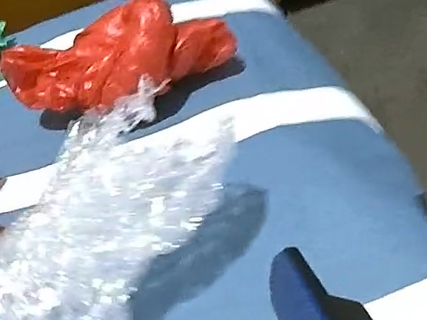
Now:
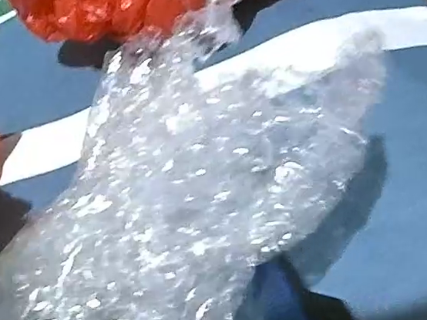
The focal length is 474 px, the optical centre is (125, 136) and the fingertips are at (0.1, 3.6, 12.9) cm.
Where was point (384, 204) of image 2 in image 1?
[261, 239]
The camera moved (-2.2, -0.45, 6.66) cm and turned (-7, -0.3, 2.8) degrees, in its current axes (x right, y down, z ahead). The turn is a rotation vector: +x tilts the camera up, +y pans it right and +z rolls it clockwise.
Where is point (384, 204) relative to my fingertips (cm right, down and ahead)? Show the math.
Match in image 1: (261, 239)
Lens distortion: too large to triangulate
Depth by eye ≈ 13.6 cm
Right of the camera ≈ 8.4 cm
Down from the camera ≈ 2.2 cm
From the fingertips = (right, down, depth) − fingertips = (8.4, 2.2, 13.6) − (0.1, 3.6, 12.9) = (8.3, -1.4, 0.7) cm
Between the fingers? no
